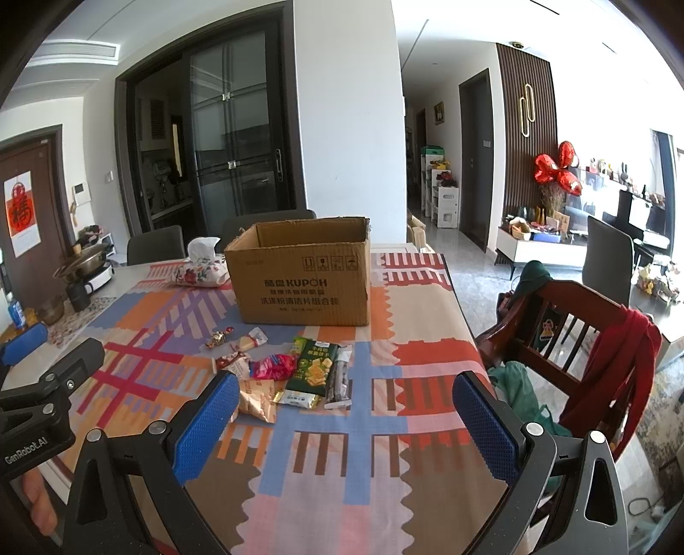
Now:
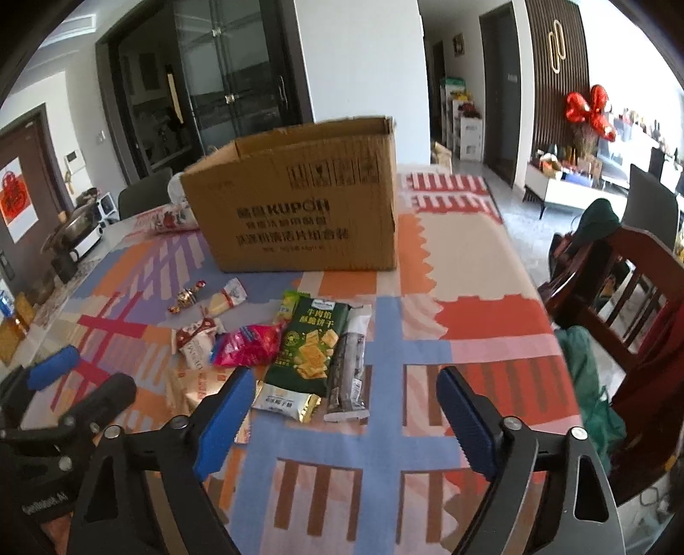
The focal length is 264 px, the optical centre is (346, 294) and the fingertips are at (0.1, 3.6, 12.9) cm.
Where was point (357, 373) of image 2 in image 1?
[344, 381]
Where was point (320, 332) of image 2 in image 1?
[321, 359]
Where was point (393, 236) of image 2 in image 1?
[366, 303]
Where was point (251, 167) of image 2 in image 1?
[278, 253]
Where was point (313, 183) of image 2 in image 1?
[317, 268]
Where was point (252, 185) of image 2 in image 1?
[277, 265]
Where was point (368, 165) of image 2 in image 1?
[352, 260]
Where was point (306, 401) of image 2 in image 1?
[313, 397]
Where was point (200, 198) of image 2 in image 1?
[238, 269]
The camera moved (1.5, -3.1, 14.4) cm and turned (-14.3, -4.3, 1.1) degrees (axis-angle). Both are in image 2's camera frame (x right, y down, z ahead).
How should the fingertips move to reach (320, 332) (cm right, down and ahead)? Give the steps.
Same point in image 1: (321, 359)
Lens distortion: too large to triangulate
Estimated depth ~ 21.5 cm
Right of the camera = (x - centre x) * depth / focal length = (320 - 346) * 21.5 / 264 = -2.1 cm
Down from the camera = (y - centre y) * depth / focal length = (332 - 294) * 21.5 / 264 = 3.1 cm
From the fingertips = (right, down, depth) - fingertips = (-2.1, 3.1, 21.5) - (0.1, 3.6, 12.9) = (-2.2, -0.5, 8.6) cm
Between the fingers? no
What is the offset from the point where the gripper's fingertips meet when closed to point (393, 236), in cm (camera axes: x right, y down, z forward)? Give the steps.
Same point in image 1: (366, 303)
Lens distortion: small
Without the rotation = (366, 303) rotated by (14.3, 4.3, -1.1) degrees = (386, 235)
Disparity in x = 386 - 393 = -7 px, too small to triangulate
Estimated depth ~ 25.2 cm
Right of the camera ~ 4.6 cm
Down from the camera ~ -5.7 cm
From the fingertips = (right, down, depth) - fingertips = (4.6, -5.7, 25.2) - (0.1, 3.6, 12.9) = (4.5, -9.3, 12.3) cm
Between the fingers? no
